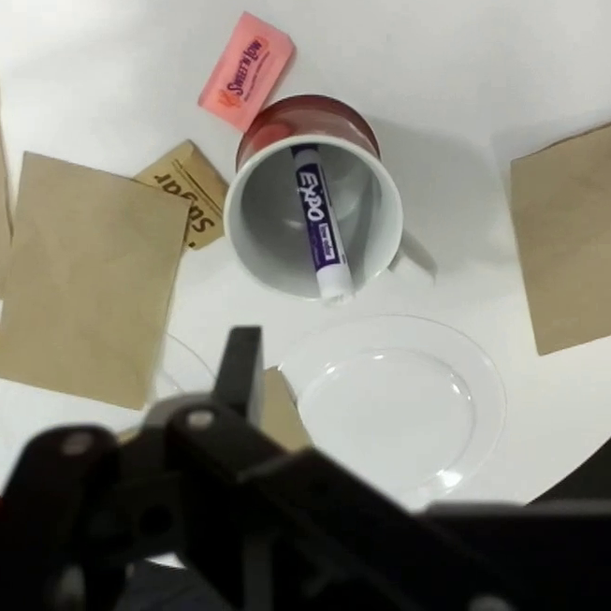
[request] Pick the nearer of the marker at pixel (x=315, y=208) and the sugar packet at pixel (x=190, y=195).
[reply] The marker is the nearer one.
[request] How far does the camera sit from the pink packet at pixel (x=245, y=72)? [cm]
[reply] Roughly 39.7 cm.
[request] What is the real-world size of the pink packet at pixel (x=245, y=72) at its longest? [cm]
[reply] About 6.1 cm, I think.
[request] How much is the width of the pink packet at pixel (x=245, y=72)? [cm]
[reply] That'd be about 3.5 cm.
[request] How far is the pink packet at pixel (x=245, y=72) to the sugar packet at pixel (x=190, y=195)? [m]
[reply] ~0.085 m
